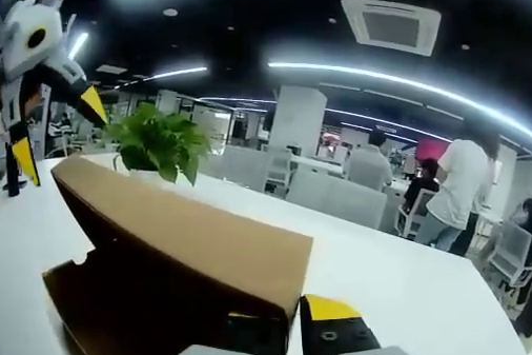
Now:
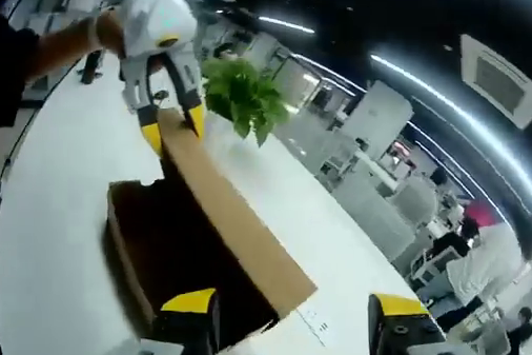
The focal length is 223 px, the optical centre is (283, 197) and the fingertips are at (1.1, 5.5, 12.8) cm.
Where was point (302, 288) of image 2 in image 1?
[296, 250]
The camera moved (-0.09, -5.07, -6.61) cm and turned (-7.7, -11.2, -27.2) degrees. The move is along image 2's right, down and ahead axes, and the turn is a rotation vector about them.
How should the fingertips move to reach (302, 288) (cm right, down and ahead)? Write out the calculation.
Match in image 1: (296, 250)
Lens distortion: too large to triangulate
Depth by eye ~ 16.4 cm
Right of the camera ~ 1.4 cm
Down from the camera ~ 7.1 cm
Offset = (right, down, depth) - fingertips = (1.4, 7.1, 16.4) - (1.1, 5.5, 12.8) = (0.3, 1.6, 3.6) cm
Between the fingers? no
